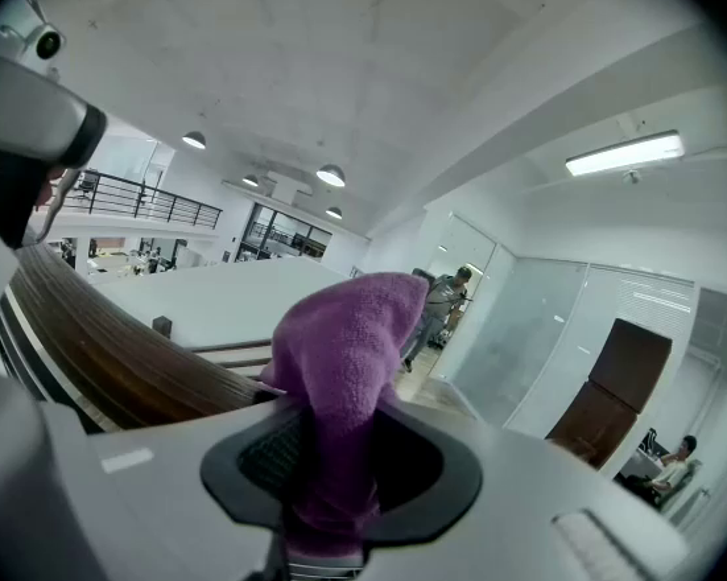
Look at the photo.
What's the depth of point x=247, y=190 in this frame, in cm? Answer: 562.8
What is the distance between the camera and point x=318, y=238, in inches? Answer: 272.9
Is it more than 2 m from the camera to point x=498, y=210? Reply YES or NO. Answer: YES
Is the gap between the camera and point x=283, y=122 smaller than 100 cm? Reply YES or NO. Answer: NO
